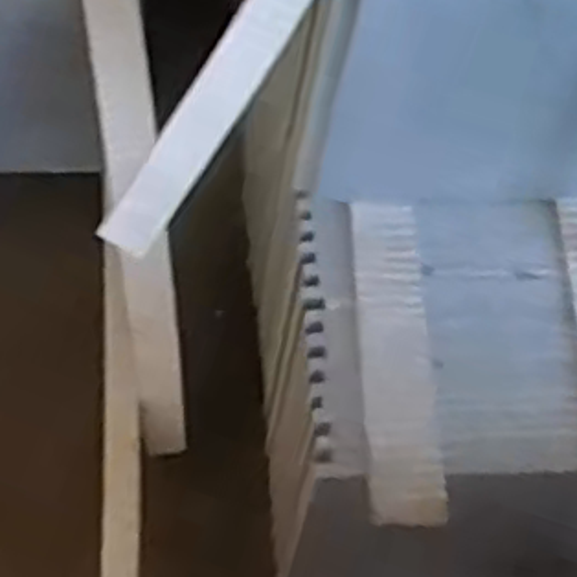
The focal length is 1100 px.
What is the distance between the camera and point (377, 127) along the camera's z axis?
2.867 ft

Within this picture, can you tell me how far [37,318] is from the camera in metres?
1.29

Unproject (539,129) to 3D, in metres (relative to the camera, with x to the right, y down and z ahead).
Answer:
(0.204, -0.131, 0.908)

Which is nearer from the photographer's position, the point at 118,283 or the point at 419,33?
the point at 419,33

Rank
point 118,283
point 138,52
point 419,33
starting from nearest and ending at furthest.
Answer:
point 419,33
point 138,52
point 118,283

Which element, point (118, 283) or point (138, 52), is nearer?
point (138, 52)

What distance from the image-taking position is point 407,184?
0.94 meters

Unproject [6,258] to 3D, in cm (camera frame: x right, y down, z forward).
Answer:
(-33.3, -3.5, 127.6)

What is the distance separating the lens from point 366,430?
0.88 m

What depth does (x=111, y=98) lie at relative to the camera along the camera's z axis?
1.02 m

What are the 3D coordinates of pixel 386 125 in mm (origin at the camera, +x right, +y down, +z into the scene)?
(78, -130, 875)

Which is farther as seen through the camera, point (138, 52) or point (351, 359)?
point (138, 52)

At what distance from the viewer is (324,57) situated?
0.81 metres

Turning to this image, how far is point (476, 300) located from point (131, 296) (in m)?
0.36

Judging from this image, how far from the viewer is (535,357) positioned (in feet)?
3.04

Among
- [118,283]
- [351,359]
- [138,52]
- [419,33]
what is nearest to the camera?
[419,33]

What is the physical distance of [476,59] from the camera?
822mm

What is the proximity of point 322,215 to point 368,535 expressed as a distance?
33.1 cm

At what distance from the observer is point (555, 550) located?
42.60 inches

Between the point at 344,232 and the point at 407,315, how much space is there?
8.6 cm

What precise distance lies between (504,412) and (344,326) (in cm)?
14.1

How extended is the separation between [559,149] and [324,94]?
0.22 metres

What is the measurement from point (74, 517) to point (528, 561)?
1.681 feet
